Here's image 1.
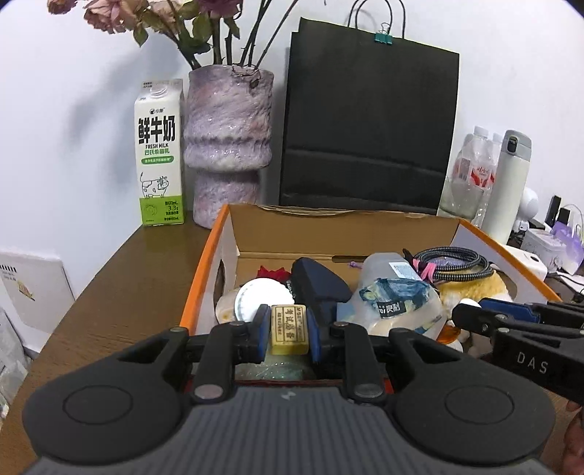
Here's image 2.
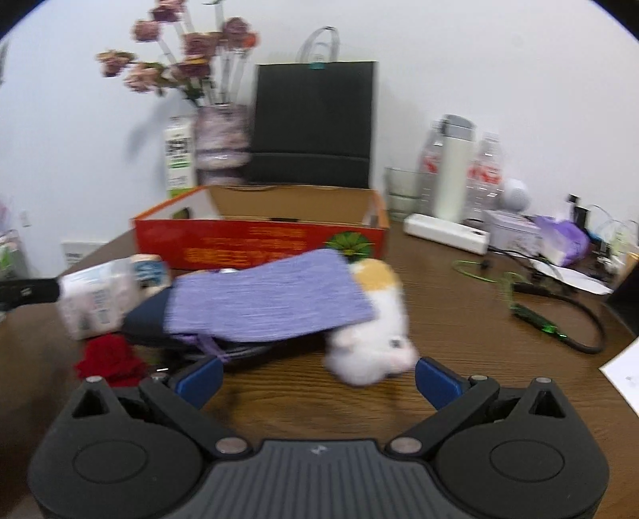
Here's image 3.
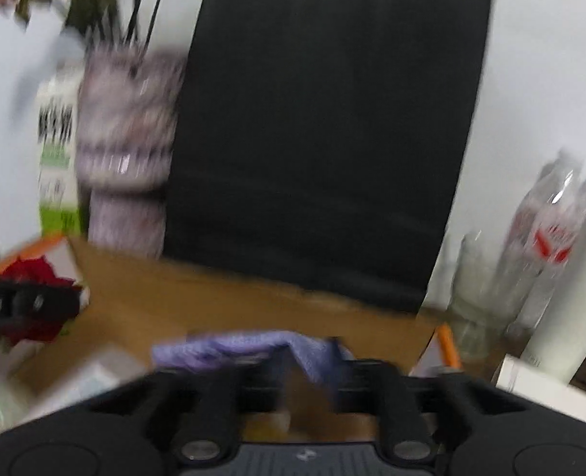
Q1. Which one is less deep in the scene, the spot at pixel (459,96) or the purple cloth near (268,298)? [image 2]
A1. purple cloth near (268,298)

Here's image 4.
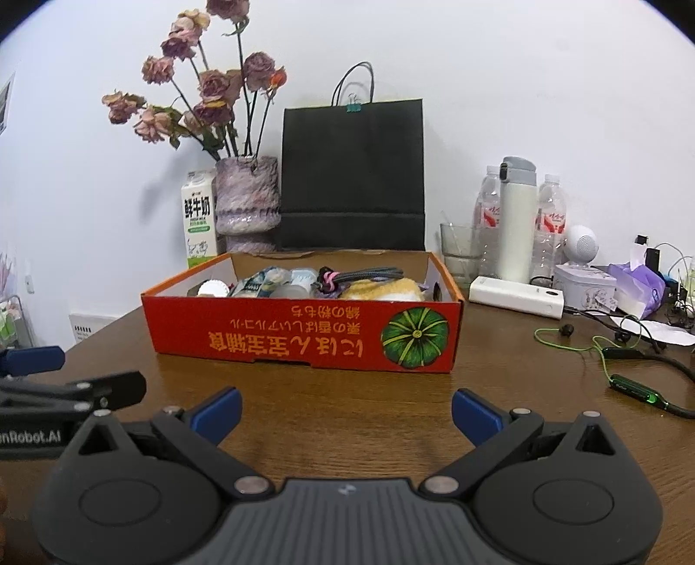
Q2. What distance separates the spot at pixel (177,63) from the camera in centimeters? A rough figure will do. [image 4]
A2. 55

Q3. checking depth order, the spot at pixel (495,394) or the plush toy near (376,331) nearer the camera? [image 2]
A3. spot at pixel (495,394)

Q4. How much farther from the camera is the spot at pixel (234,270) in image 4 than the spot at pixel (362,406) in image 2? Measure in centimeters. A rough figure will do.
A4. 32

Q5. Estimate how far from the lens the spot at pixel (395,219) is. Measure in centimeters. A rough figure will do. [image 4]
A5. 52

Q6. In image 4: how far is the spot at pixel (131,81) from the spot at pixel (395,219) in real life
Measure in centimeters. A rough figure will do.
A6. 86

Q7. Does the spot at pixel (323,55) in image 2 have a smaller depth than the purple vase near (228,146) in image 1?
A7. no

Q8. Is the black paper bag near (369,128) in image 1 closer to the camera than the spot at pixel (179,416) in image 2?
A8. no

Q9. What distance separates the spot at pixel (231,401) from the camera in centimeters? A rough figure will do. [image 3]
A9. 7

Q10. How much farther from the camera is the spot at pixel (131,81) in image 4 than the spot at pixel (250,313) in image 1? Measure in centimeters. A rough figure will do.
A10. 41

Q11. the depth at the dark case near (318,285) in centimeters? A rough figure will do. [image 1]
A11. 20

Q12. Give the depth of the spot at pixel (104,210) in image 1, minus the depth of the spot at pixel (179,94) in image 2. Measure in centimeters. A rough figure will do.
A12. -11

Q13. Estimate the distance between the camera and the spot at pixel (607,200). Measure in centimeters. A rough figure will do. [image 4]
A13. 52

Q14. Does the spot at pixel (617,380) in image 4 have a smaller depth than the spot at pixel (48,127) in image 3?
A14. yes

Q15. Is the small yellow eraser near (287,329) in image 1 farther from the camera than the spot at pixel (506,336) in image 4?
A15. no

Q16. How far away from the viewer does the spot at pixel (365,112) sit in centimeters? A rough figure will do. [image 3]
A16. 27

